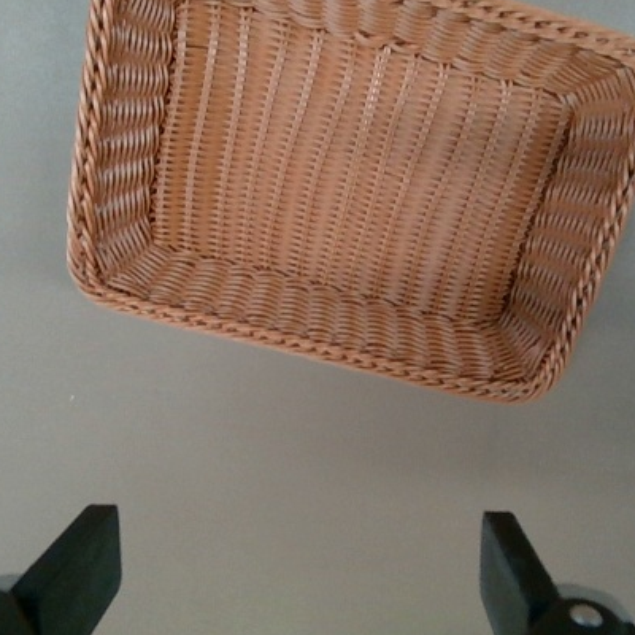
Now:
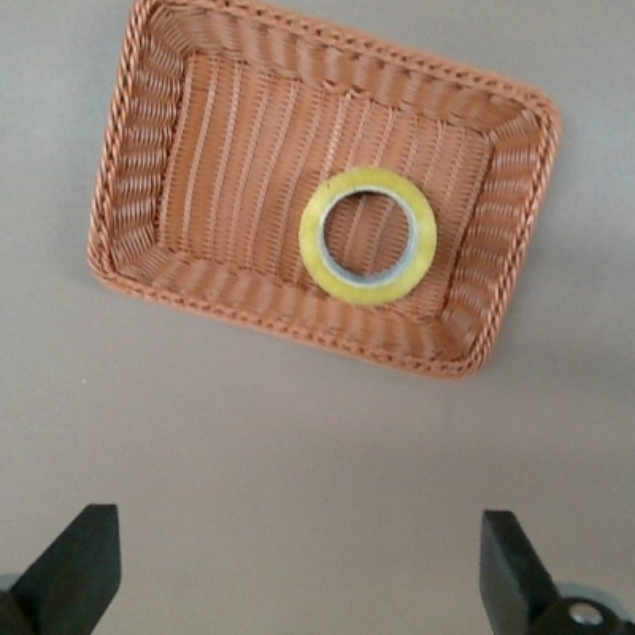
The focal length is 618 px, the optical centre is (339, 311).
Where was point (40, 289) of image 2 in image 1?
[17, 297]
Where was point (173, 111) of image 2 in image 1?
[165, 76]
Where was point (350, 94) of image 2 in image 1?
[389, 48]
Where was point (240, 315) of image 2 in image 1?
[258, 333]
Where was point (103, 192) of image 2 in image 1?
[81, 188]
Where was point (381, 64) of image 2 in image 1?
[434, 10]
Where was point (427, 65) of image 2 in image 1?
[496, 12]
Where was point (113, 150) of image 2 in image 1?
[89, 134]
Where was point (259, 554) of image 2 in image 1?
[286, 580]
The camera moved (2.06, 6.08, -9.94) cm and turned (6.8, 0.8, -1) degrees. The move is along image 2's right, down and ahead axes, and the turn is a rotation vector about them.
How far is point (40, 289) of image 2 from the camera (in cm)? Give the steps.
Same point in image 1: (17, 297)
Lens distortion: small
Corrected for the turn = (17, 297) rotated by (-6.8, -0.8, 1) degrees = (4, 365)
Parallax in y = 365 - 289 = 76 px
Pixels from centre = 365 - 311 = 54 px
Depth = (focal length * move down - pixels from centre * move ahead) / parallax = (618 * 6.08 - 54 * (-9.94)) / 76 = (3757.44 - (-536.76)) / 76 = 4294.2 / 76 = 56.5 cm
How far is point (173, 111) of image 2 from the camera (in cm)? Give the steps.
Same point in image 1: (165, 76)
Lens distortion: small
Corrected for the turn = (165, 76) rotated by (-6.8, -0.8, 1) degrees = (166, 153)
Parallax in y = 153 - 111 = 42 px
Pixels from centre = 153 - 311 = -158 px
Depth = (focal length * move down - pixels from centre * move ahead) / parallax = (618 * 6.08 - (-158) * (-9.94)) / 42 = (3757.44 - 1570.52) / 42 = 2186.92 / 42 = 52.1 cm
